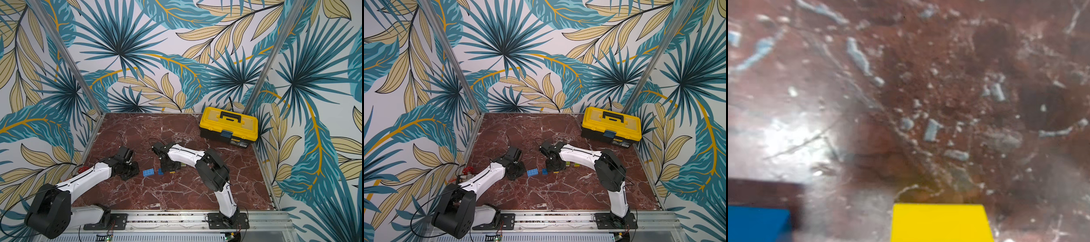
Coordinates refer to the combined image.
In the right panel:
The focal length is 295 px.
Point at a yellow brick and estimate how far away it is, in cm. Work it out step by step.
Location: (940, 225)
Edge pixels: (891, 226), (990, 228)
Apparent span = √((990 − 891)² + (228 − 226)²) = 99 px
True span ≈ 3.0 cm
Depth = focal length × true span ÷ apparent span = 295 × 3.0 ÷ 99 = 8.9 cm
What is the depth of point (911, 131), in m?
0.096
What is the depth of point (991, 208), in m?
0.106
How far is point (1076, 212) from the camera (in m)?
0.108
